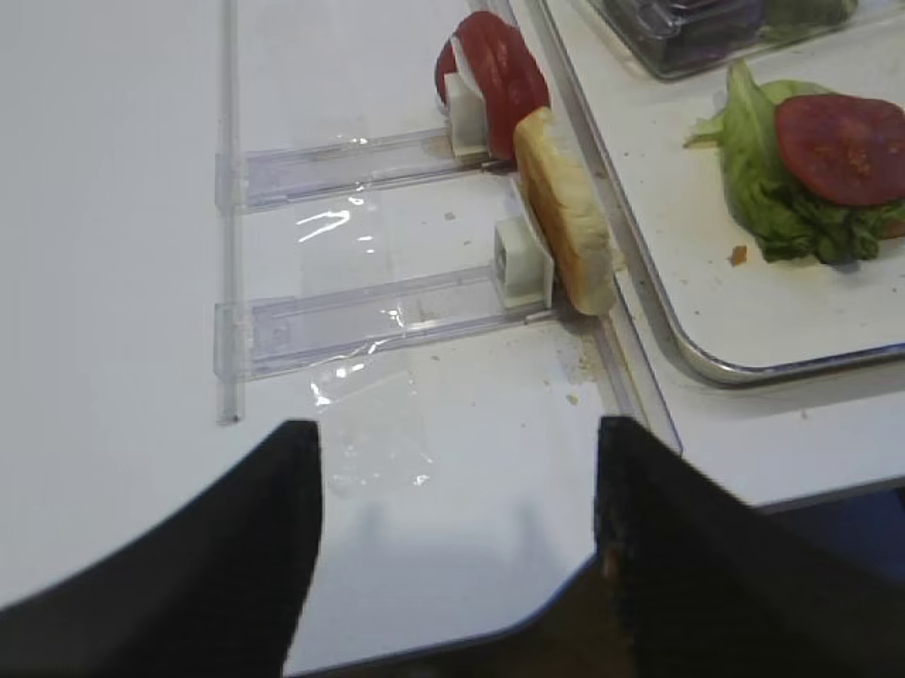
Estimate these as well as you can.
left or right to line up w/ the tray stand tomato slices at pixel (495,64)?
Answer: right
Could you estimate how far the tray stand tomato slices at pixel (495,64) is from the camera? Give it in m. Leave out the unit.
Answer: 0.336
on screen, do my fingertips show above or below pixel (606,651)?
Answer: above
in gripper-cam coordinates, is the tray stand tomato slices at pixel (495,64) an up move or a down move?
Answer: up
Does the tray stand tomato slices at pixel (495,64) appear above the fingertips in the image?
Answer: yes
